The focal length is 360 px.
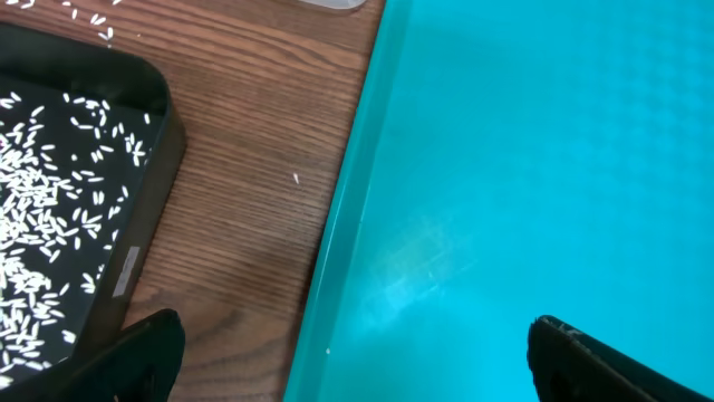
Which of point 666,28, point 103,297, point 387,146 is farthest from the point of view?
point 666,28

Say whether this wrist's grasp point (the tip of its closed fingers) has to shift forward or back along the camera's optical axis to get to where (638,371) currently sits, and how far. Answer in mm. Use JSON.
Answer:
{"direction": "back", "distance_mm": 30}

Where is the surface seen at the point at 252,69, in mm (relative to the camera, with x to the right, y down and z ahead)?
(-62, -78, 211)

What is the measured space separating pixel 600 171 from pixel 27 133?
0.320 m

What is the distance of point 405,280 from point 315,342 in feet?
0.179

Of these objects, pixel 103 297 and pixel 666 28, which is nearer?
pixel 103 297

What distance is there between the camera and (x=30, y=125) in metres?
0.189

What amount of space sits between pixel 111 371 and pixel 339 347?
123 millimetres

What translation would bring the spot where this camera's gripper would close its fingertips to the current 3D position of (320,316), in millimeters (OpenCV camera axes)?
(-18, 21, 80)

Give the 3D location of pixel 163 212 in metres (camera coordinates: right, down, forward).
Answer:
(-0.101, 0.005, 0.186)

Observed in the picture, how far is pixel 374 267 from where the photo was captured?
18.9 cm

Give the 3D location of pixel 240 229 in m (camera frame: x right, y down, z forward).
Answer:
(-0.062, 0.014, 0.188)

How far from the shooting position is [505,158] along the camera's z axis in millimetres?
211

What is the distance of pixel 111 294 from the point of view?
153 millimetres

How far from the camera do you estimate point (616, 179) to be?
8.47 inches

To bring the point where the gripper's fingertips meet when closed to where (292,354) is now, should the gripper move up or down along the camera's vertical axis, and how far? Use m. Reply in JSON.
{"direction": "down", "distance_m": 0.040}

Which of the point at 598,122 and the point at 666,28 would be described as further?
the point at 666,28

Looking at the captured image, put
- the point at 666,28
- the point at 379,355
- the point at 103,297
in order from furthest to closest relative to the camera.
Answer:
the point at 666,28 → the point at 379,355 → the point at 103,297

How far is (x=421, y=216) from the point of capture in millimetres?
198

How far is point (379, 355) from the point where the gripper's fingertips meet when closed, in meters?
0.095

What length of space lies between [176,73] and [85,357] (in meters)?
0.182

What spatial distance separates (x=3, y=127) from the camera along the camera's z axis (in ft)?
0.613

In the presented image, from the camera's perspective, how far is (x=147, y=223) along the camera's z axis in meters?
0.172

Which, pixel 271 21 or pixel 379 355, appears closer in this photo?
pixel 379 355

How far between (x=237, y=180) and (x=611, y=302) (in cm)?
21.5

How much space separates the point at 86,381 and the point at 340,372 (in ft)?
0.428

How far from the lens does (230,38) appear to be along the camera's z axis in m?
0.214
